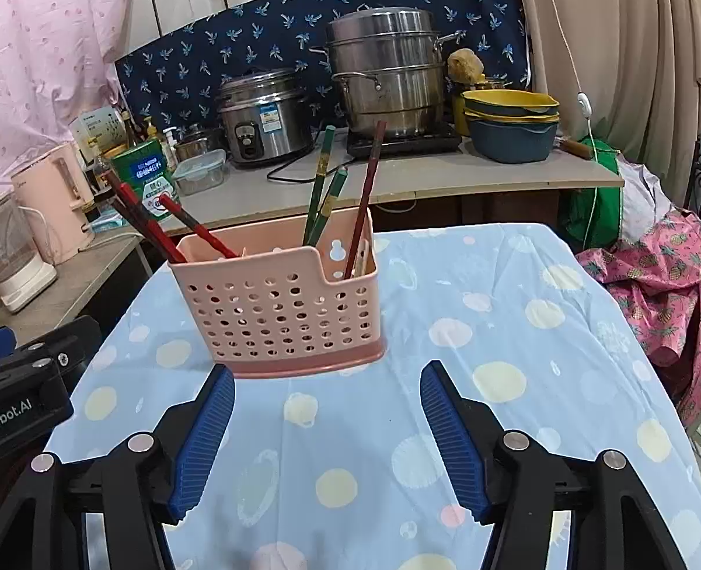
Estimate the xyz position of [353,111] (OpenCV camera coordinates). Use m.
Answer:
(0.012, -0.420, 0.807)

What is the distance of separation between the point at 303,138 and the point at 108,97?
819 millimetres

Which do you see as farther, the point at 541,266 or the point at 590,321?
the point at 541,266

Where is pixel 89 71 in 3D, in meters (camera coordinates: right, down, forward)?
(-0.865, -0.720, 0.814)

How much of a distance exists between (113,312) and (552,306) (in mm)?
888

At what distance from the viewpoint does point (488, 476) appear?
69 mm

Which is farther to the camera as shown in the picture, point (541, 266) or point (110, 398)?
point (541, 266)

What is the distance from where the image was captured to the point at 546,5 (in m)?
0.710

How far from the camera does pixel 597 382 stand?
289 mm

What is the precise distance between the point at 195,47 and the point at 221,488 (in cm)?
126.6

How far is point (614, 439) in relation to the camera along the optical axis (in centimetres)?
23.8

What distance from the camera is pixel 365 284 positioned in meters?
0.319

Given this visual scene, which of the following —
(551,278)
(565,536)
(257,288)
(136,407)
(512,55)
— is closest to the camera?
(565,536)

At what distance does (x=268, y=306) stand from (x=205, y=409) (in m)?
0.228

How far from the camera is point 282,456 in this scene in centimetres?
28.7

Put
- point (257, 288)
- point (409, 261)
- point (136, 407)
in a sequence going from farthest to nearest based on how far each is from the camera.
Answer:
1. point (409, 261)
2. point (136, 407)
3. point (257, 288)

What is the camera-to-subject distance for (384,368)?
1.170 feet

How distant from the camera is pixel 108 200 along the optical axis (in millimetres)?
834

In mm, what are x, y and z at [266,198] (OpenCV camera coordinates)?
(-178, -185, 741)

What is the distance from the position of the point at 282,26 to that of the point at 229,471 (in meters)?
1.181

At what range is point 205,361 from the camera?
38.9 cm

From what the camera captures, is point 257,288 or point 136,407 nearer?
point 257,288

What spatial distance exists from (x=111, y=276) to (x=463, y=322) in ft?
2.443
